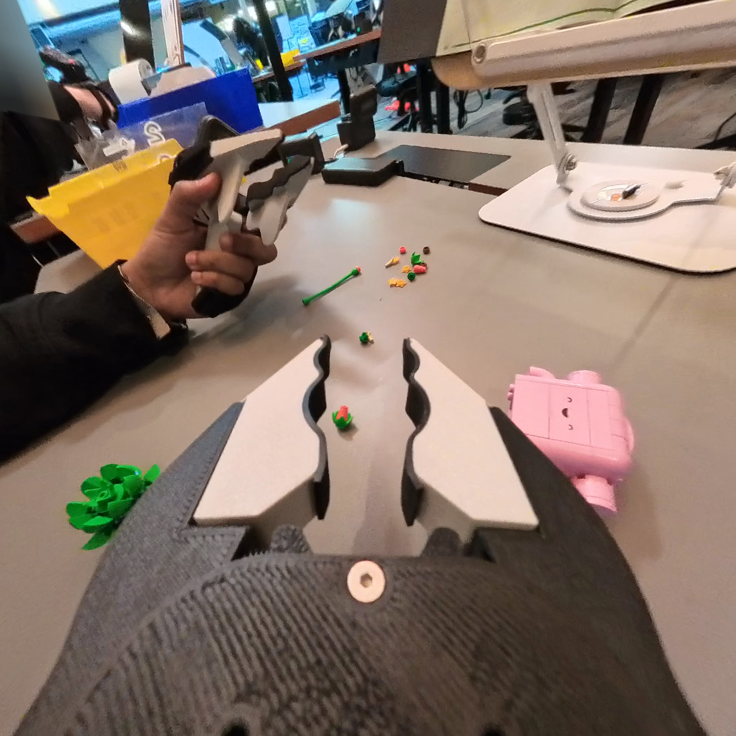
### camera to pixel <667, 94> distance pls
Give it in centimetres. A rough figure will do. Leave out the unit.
225

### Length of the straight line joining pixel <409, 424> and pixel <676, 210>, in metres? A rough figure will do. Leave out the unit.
0.32

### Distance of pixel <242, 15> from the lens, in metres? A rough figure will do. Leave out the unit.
4.53

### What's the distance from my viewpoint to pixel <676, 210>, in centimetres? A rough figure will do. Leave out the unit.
28

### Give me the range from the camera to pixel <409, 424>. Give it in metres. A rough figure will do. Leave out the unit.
0.20

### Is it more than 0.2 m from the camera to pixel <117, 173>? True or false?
True.

